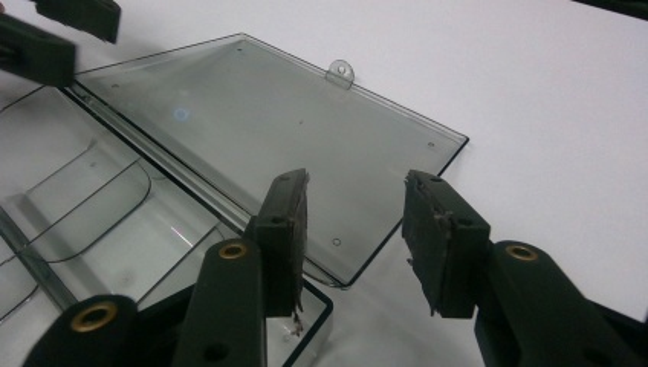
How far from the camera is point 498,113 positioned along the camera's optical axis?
20.2 centimetres

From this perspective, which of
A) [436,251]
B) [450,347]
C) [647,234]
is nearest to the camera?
[436,251]

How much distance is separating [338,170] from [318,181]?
0.013 metres

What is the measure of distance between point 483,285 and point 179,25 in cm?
29.6

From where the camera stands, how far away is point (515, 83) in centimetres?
21.6

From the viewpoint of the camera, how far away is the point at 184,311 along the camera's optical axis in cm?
6.5

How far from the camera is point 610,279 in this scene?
14.6cm

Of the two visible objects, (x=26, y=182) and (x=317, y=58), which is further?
(x=317, y=58)

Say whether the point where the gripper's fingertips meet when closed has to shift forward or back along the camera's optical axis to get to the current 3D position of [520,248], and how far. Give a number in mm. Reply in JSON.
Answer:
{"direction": "back", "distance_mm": 43}

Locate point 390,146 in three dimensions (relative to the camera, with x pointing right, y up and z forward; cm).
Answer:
(3.9, 2.1, 19.2)

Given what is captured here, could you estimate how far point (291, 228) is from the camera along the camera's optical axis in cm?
7.5

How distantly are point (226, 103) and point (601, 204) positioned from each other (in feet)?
0.718

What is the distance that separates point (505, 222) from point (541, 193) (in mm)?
29

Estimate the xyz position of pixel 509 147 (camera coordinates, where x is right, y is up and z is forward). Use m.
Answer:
(0.106, 0.020, 0.188)

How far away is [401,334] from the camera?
138 millimetres

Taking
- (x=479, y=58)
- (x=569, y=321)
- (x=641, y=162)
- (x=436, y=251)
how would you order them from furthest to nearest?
(x=479, y=58), (x=641, y=162), (x=436, y=251), (x=569, y=321)

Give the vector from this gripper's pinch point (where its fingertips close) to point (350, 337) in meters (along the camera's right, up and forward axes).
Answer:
(0.003, -0.058, 0.026)

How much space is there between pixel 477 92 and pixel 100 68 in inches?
10.36

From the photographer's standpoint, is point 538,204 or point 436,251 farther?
point 538,204

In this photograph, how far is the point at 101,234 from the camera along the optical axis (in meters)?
0.167

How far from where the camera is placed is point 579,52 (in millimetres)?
230

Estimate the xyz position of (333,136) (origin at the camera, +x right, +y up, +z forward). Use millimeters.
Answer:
(6, 27, 198)

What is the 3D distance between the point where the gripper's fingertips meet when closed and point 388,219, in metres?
0.060

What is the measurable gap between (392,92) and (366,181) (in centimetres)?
7.2

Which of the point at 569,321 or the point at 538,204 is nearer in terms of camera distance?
the point at 569,321

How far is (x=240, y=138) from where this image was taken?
201 millimetres

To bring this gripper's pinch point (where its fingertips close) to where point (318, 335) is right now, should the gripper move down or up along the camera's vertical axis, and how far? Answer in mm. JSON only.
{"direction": "down", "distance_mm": 39}
